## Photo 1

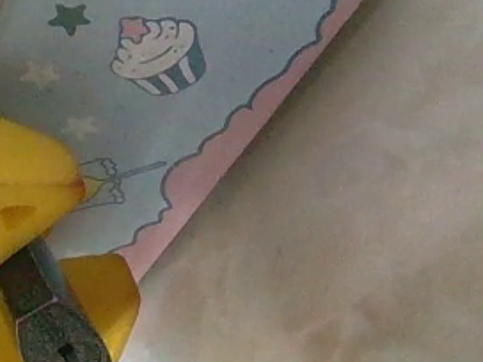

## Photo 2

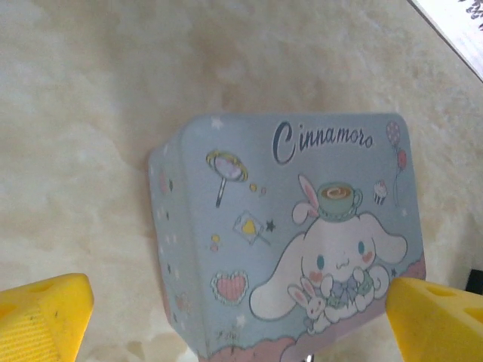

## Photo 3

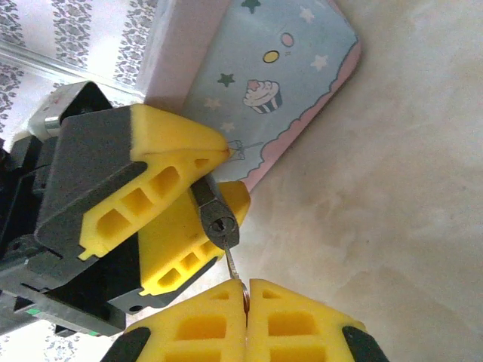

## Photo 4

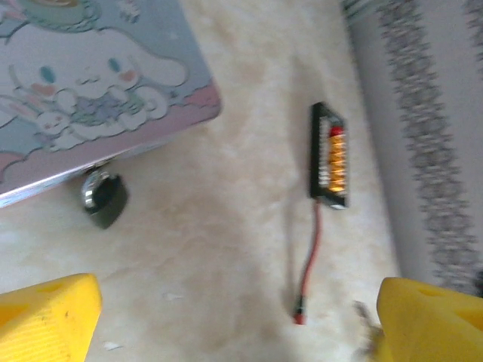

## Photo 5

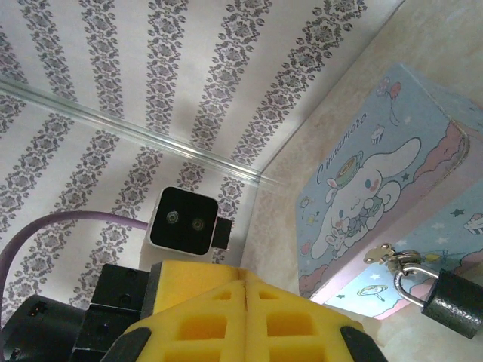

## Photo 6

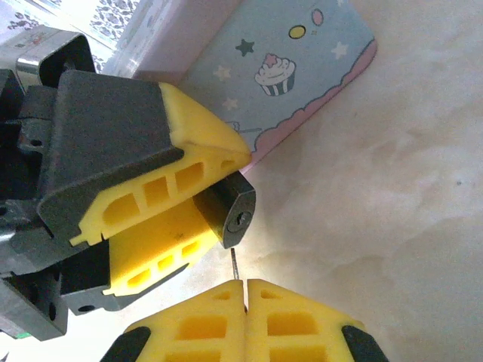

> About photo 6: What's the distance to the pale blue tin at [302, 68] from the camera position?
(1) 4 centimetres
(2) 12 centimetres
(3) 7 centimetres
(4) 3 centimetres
2
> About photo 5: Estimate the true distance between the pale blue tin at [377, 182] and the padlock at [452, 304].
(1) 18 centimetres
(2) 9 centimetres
2
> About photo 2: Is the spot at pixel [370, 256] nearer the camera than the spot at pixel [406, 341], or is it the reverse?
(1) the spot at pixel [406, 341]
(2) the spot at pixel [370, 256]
1
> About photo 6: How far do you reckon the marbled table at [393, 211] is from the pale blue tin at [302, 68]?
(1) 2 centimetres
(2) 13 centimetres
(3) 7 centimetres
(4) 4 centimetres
3
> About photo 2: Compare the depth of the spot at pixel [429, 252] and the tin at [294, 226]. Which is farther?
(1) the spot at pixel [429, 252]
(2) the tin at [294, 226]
1
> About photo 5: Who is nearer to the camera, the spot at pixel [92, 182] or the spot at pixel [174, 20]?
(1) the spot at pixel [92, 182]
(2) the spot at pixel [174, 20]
2
